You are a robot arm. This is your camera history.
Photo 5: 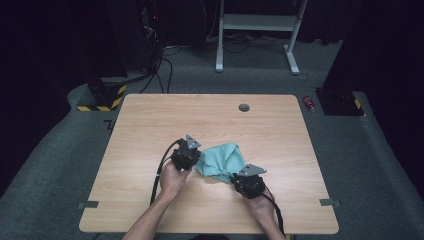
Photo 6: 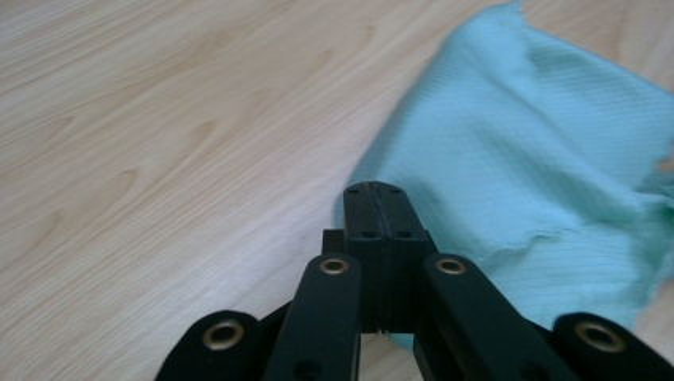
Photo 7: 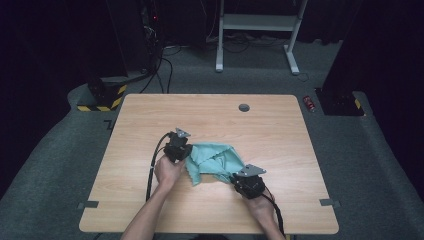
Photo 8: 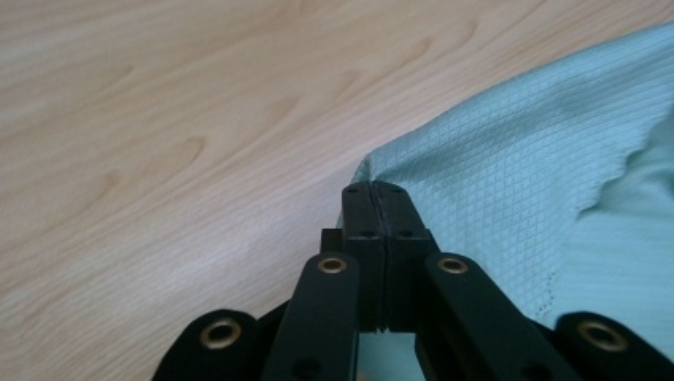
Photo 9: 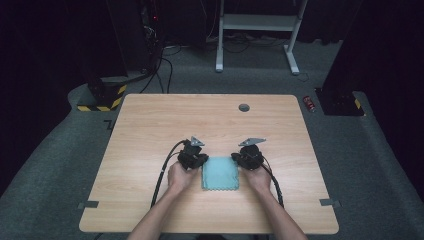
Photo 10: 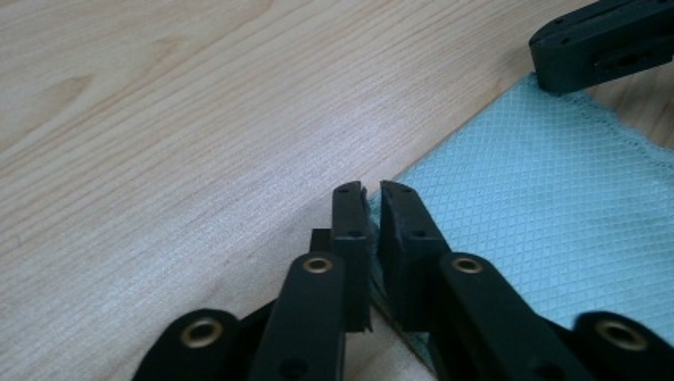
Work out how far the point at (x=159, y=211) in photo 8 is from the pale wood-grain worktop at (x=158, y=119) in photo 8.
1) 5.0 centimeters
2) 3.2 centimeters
1) 5.0 centimeters
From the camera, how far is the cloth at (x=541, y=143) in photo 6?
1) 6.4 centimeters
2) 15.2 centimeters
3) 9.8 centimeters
2) 15.2 centimeters
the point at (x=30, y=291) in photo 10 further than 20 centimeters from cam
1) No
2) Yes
1) No
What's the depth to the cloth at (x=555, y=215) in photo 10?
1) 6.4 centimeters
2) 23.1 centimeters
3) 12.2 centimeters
3) 12.2 centimeters
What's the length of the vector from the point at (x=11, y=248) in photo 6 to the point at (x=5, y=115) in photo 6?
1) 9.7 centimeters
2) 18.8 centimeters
1) 9.7 centimeters
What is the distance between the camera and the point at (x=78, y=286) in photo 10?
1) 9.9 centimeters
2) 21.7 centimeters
1) 9.9 centimeters
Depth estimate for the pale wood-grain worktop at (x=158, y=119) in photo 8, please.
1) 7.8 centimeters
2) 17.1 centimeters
2) 17.1 centimeters
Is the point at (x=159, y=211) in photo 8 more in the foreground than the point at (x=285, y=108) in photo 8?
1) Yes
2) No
1) Yes
